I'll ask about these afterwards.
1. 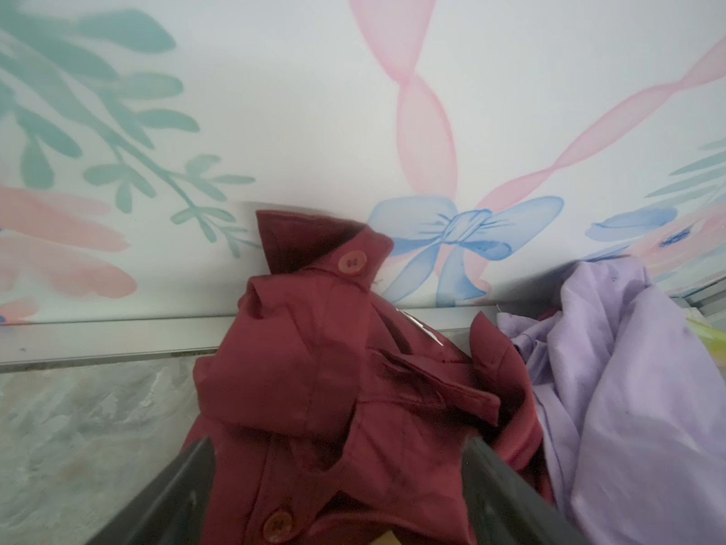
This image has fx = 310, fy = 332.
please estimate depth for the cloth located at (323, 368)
0.108 metres
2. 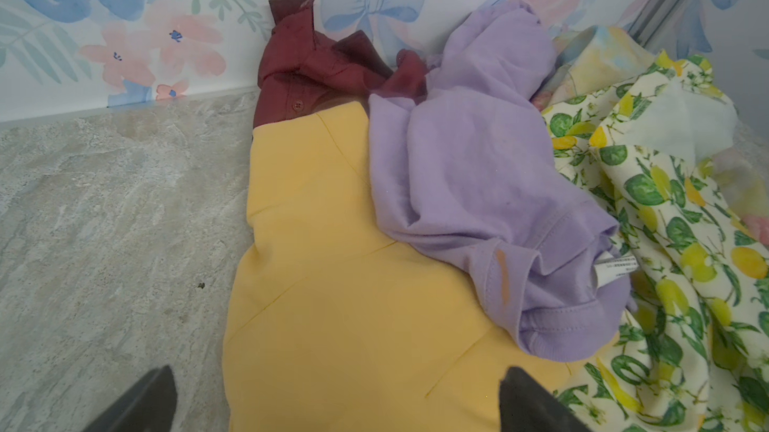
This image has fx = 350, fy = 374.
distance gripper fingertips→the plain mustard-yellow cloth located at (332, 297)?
0.134 metres
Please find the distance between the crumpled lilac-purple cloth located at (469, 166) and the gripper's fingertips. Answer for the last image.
0.206 metres
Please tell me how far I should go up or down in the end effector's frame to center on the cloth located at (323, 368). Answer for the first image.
0.012 metres up
